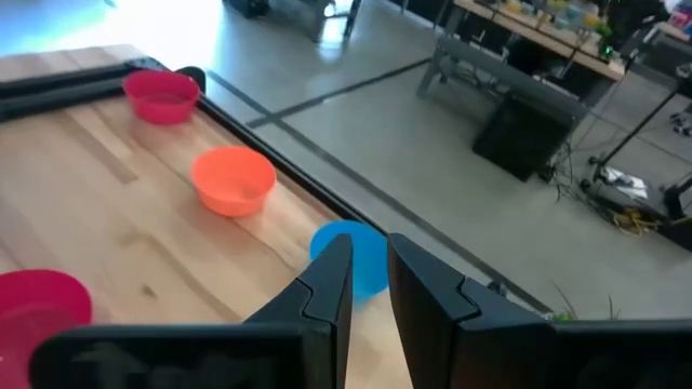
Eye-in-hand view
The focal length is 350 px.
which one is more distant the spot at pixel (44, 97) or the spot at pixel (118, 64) The spot at pixel (118, 64)
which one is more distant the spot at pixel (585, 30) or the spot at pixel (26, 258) The spot at pixel (585, 30)
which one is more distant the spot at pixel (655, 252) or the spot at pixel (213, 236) The spot at pixel (655, 252)
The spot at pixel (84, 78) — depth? 616 millimeters
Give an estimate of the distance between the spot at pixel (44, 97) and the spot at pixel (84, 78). 84 millimeters
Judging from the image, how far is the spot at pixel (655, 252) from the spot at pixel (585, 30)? 1667 millimeters
